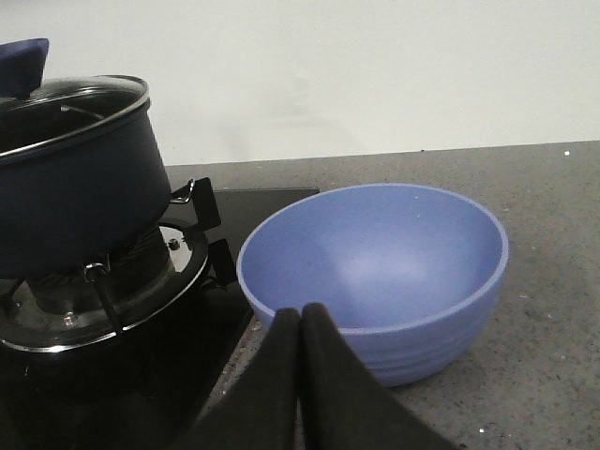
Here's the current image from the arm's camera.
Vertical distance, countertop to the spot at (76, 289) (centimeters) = 3.4
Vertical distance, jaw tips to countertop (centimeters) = 12.9
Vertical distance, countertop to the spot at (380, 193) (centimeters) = 6.7
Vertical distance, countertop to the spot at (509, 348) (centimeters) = 0.0
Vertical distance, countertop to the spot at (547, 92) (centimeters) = 5.1
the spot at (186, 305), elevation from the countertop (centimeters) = 0.0
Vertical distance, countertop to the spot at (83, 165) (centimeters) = 12.6
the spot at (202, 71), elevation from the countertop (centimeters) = 11.9
